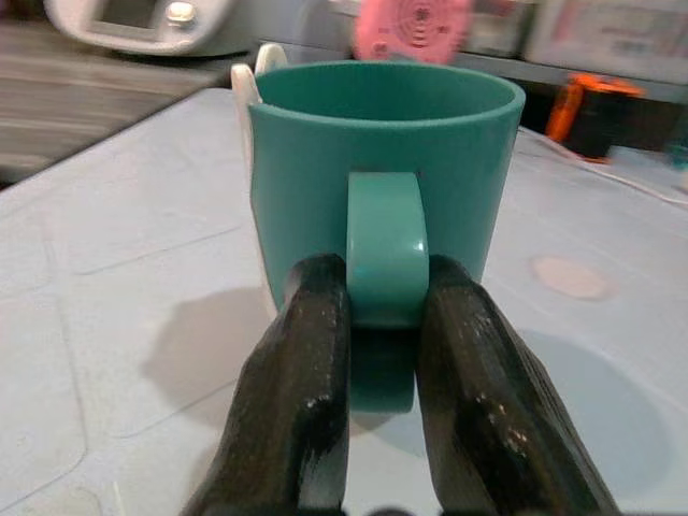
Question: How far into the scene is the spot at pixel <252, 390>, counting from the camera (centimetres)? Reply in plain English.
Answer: The spot at pixel <252, 390> appears at a camera distance of 6.2 centimetres.

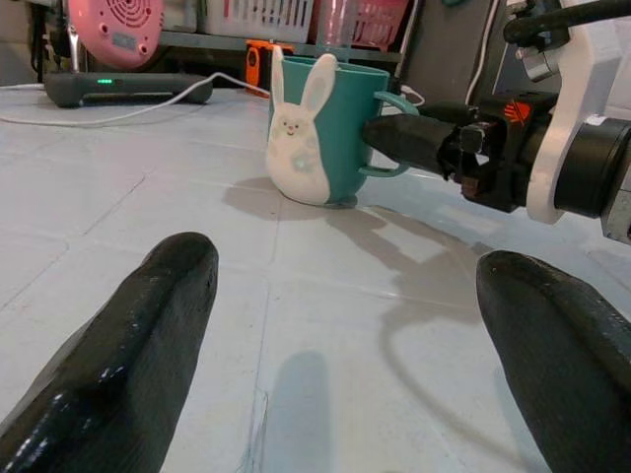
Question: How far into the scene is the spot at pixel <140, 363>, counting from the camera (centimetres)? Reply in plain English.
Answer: The spot at pixel <140, 363> appears at a camera distance of 6.0 centimetres.

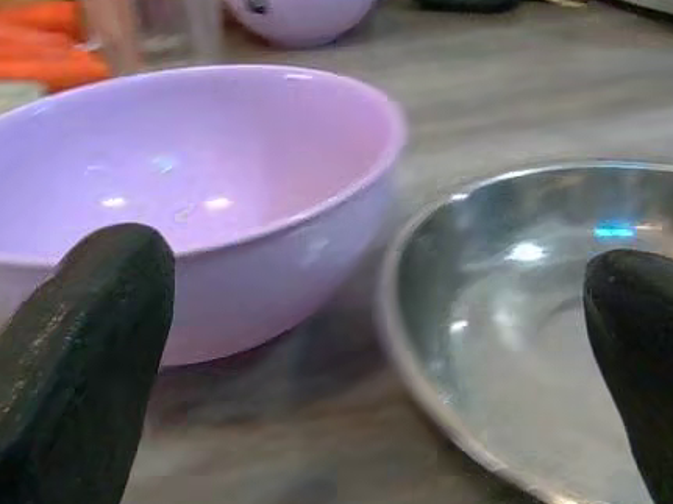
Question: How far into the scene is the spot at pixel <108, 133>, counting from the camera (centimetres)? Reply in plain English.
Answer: The spot at pixel <108, 133> appears at a camera distance of 23.5 centimetres.

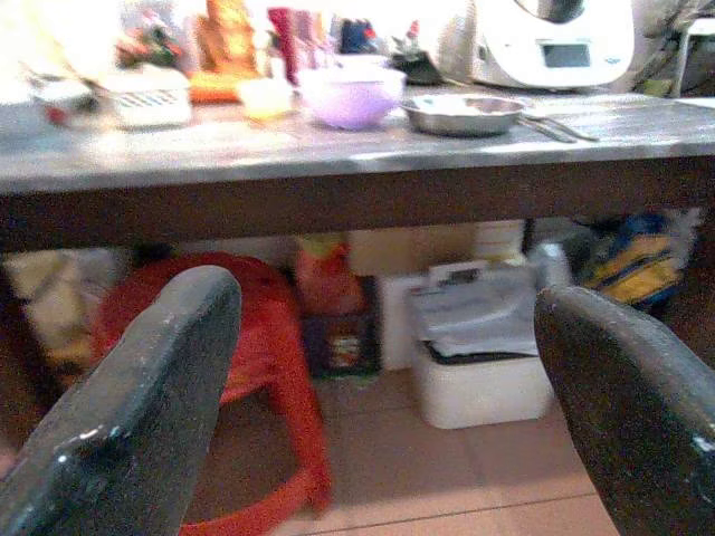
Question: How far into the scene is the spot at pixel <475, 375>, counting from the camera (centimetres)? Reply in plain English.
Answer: The spot at pixel <475, 375> appears at a camera distance of 96.3 centimetres.

